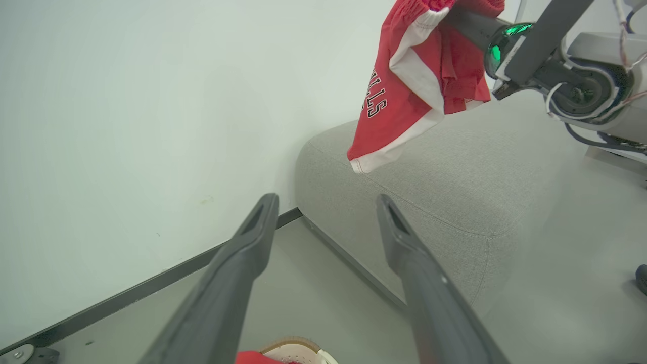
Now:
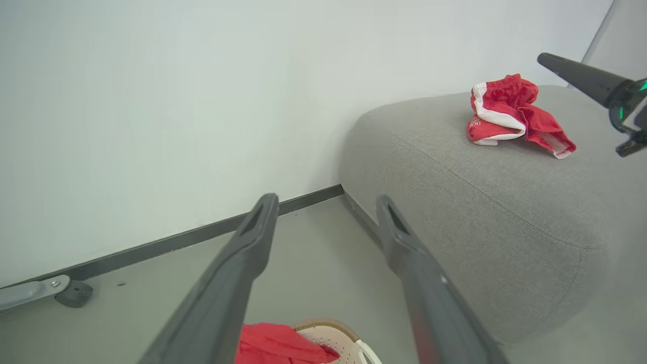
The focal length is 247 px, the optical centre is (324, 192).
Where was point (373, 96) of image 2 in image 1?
[313, 124]
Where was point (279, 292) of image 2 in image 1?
[249, 322]
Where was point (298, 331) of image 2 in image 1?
[265, 354]
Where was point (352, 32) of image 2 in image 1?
[282, 74]
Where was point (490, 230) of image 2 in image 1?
[417, 232]
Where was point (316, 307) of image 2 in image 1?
[287, 329]
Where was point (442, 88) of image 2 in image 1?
hidden
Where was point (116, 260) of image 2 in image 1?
[79, 319]
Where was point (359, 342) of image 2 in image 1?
[320, 352]
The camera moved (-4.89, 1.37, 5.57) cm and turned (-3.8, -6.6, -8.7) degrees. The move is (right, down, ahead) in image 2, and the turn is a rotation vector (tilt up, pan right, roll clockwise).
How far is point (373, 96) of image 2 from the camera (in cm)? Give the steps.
In image 1: (313, 124)
Lens distortion: small
With the camera's turn undone = (313, 124) rotated by (3.8, 6.6, 8.7) degrees = (353, 107)
Shift in x = 353 - 373 = -20 px
Pixels from centre = 353 - 324 = 29 px
Depth = (focal length * move right - pixels from centre * move ahead) / shift = (247 * (-4.89) - 29 * 5.57) / (-20) = (-1207.83 - 161.53) / (-20) = -1369.36 / (-20) = 68.5 cm
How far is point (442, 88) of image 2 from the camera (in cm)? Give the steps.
In image 1: hidden, so can't triangulate
Estimated depth: about 80.0 cm
